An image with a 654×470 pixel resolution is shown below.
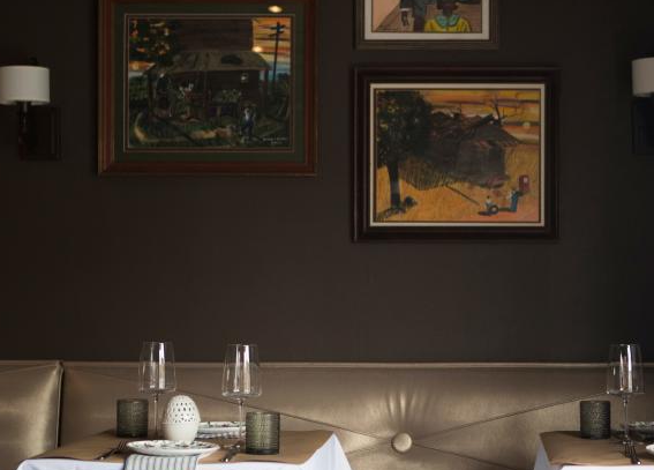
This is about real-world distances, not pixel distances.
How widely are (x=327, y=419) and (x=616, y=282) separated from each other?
46.5 inches

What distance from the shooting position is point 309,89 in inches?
167

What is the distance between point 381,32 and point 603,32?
2.71 feet

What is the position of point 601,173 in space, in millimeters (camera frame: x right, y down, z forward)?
(1016, -227, 4158)

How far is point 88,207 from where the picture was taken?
4296 millimetres

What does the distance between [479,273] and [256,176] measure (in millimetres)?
904

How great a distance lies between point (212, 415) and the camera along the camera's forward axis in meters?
4.03

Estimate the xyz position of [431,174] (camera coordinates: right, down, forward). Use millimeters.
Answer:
(389, -222, 4188)

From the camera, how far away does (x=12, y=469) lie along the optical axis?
3991 millimetres

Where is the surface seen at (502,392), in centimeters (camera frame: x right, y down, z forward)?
(62, 56, 399)

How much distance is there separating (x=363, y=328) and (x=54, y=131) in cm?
136

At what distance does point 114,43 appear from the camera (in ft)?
14.1

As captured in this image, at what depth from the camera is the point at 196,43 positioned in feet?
14.0

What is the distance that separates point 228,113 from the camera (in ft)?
13.9

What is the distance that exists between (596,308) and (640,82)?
33.0 inches

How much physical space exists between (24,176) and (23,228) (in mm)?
194

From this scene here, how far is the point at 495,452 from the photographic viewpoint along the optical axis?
394 centimetres

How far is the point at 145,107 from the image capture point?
4267 mm
